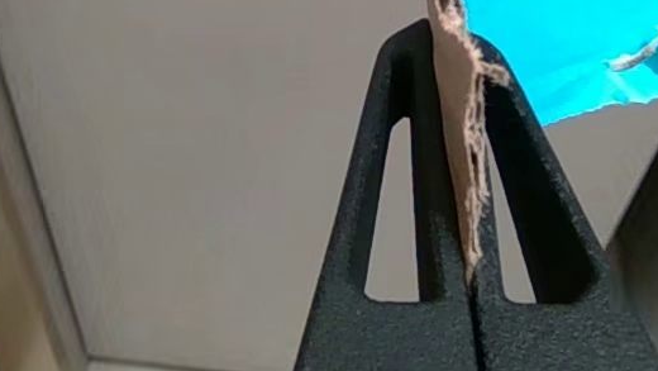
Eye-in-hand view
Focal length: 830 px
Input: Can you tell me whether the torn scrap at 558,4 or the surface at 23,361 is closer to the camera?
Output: That's the torn scrap at 558,4.
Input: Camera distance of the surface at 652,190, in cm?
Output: I'd estimate 76.7 centimetres.
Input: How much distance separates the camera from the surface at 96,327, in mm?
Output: Looks like 778 millimetres.
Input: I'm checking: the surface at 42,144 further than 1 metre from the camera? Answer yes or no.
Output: no
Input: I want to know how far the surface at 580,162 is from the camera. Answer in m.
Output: Roughly 0.523 metres.
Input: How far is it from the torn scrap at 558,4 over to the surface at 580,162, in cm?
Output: roughly 41.2 centimetres
